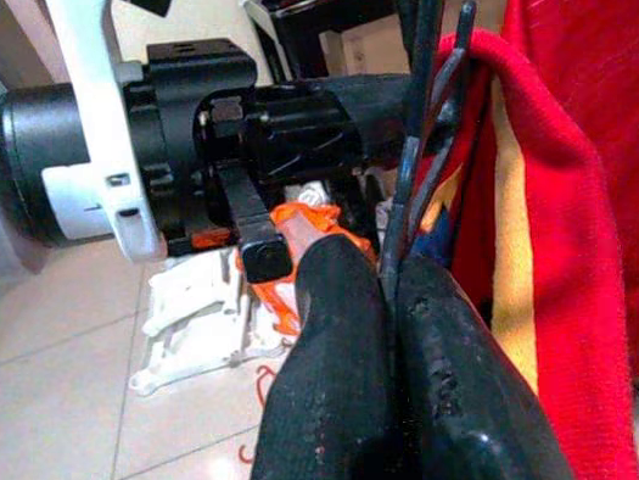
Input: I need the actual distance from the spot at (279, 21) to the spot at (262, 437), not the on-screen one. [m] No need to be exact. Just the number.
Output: 1.02
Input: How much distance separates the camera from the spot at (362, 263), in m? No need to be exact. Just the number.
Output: 0.09
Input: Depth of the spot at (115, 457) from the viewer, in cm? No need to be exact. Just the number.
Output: 108
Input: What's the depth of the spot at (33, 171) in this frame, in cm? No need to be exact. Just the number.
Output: 14
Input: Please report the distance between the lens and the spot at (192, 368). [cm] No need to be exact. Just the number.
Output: 118
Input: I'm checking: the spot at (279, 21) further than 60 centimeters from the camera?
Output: Yes.
